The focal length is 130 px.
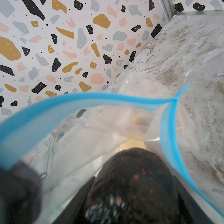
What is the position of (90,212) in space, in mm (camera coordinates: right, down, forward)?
(-10, 45, 64)

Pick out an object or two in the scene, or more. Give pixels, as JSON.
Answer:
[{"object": "dark speckled berry", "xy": [130, 180]}, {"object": "blue zipper", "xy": [79, 101]}]

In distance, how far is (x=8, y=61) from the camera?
48.6cm

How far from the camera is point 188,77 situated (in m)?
0.281

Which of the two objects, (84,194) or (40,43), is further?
(40,43)

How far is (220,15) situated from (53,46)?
0.541 m

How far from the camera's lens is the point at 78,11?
1.488 ft

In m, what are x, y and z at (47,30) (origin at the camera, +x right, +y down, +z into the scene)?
(-0.212, -0.258, 0.466)

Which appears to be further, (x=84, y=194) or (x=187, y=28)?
(x=187, y=28)

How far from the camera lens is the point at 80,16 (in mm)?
461

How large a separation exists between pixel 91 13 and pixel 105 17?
0.051 metres

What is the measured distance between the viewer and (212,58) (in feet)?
0.848

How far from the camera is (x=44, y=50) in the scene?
491 mm

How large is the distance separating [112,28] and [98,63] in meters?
0.139

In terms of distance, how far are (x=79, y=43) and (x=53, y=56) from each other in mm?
103

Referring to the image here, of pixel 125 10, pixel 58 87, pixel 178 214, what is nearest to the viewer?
pixel 178 214

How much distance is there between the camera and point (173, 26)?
427 mm

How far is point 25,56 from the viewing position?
1.605 feet
